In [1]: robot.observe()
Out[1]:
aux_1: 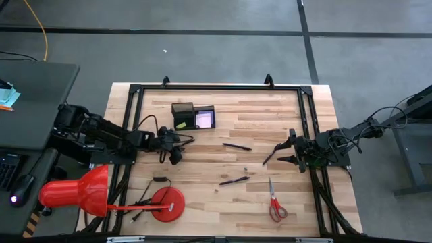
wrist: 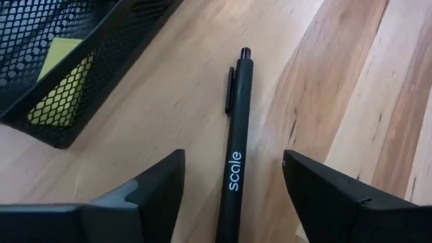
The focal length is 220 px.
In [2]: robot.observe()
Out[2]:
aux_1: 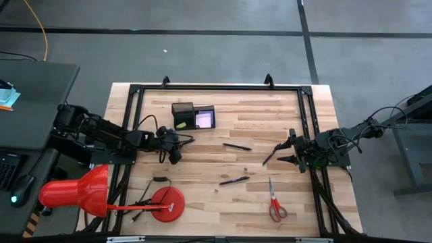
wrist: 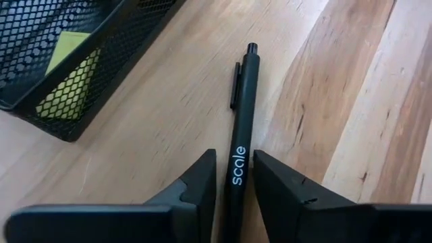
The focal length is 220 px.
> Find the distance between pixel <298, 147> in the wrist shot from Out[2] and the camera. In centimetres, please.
I'd say 11.1 cm.
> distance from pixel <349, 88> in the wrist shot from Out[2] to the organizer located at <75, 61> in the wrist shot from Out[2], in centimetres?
Somewhere around 14.1 cm.
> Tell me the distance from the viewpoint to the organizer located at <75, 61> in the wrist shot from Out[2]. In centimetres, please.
9.2 cm from the camera.
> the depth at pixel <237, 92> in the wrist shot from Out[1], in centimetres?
11.4 cm or so.
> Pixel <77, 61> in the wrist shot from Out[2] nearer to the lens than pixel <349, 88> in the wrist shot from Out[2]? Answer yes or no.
yes
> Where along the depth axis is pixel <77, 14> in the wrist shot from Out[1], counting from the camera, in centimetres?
It's about 12.7 cm away.
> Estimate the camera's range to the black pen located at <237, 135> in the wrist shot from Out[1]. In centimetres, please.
It's about 10.6 cm away.
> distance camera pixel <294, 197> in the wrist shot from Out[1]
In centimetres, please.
9.4 cm.
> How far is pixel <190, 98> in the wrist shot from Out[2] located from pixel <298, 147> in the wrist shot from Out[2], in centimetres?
It's about 6.1 cm.
